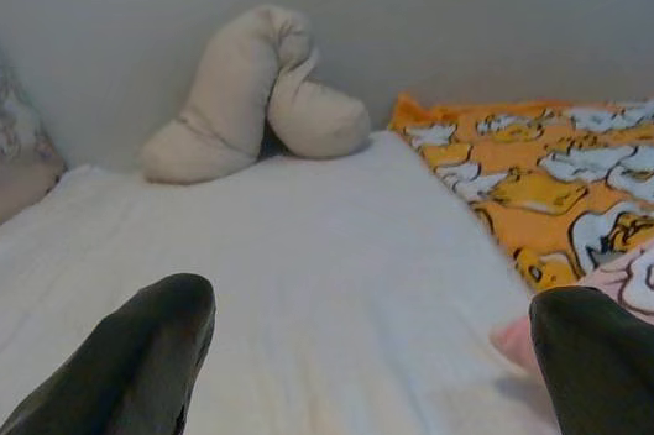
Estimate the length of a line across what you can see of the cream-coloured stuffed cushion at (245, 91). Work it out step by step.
Actual span ≈ 28.2 cm
Endpoints: (233, 21), (258, 157)
Apparent span = √((258 − 233)² + (157 − 21)²) = 138 px
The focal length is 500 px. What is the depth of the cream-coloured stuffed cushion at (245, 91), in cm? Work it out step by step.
Depth = focal length × actual span / apparent span = 500 × 28.2 / 138 = 102.2 cm
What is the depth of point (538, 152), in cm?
88.3
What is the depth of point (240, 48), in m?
1.01
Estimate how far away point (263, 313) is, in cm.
55.4
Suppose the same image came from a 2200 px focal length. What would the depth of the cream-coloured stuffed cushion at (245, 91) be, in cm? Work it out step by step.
Depth = focal length × actual span / apparent span = 2200 × 28.2 / 138 = 449.6 cm
